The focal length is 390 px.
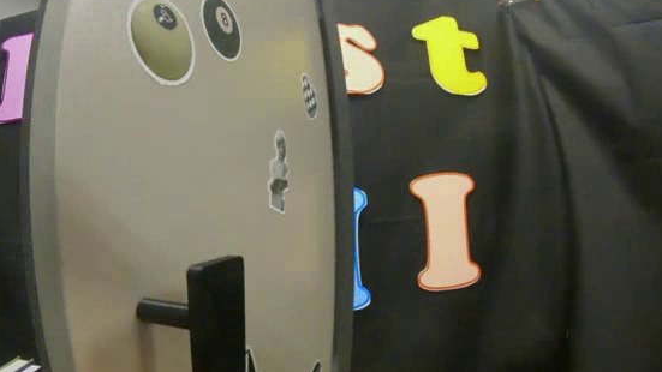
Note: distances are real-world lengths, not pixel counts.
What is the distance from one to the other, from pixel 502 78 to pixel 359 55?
1.257ft

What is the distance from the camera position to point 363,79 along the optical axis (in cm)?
91.6

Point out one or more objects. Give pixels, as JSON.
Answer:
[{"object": "shoe cabinet door", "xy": [179, 187]}]

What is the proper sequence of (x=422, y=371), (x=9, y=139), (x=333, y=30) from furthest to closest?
(x=422, y=371) > (x=9, y=139) > (x=333, y=30)

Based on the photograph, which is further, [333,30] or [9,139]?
[9,139]

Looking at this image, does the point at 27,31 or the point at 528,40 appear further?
the point at 528,40

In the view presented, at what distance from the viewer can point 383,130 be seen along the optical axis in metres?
0.908

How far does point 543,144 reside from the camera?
886 mm

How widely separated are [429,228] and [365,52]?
0.504 metres

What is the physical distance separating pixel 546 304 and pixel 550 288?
45mm

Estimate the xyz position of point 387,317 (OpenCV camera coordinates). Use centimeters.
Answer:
(14.2, 34.0, 86.1)

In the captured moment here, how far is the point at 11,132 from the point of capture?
0.682m

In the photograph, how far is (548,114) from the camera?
883 mm

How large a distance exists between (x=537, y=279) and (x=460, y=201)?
298mm

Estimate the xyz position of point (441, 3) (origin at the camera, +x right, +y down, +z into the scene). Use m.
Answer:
(0.339, -0.591, 0.971)

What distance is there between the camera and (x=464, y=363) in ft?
2.850

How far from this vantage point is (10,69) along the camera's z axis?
2.287 feet

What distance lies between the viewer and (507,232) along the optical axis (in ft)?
2.921
